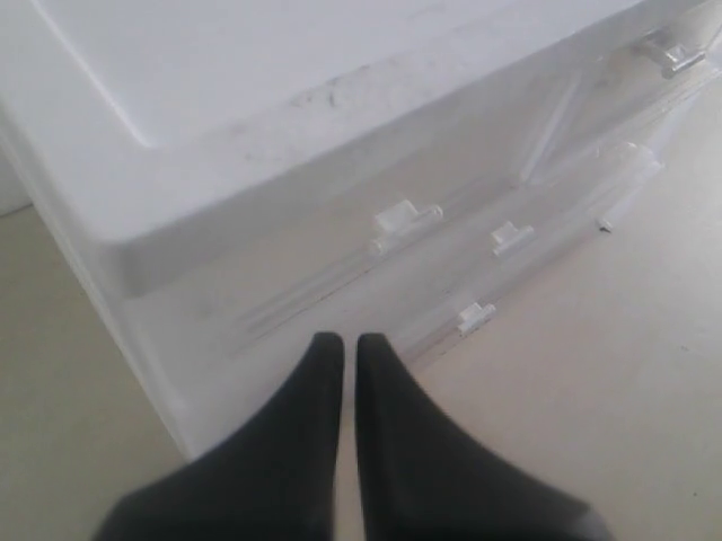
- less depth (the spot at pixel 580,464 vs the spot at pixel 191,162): the spot at pixel 191,162
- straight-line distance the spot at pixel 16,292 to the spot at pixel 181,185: 0.317 m
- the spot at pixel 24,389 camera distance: 0.330 m
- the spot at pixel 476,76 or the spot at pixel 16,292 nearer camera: the spot at pixel 476,76
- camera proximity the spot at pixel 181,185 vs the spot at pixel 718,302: the spot at pixel 181,185
